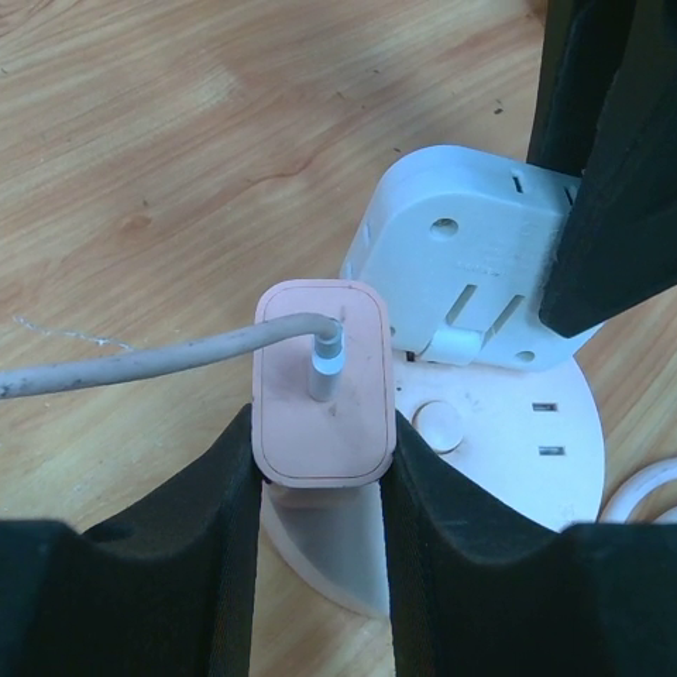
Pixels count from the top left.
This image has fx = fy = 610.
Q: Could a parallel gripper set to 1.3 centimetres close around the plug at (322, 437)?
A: Nope
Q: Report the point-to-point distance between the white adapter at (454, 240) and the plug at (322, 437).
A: roughly 5.1 centimetres
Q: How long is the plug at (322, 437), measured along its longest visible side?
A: I make the plug at (322, 437) about 4.1 centimetres.
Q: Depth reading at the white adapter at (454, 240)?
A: Around 12.9 centimetres.
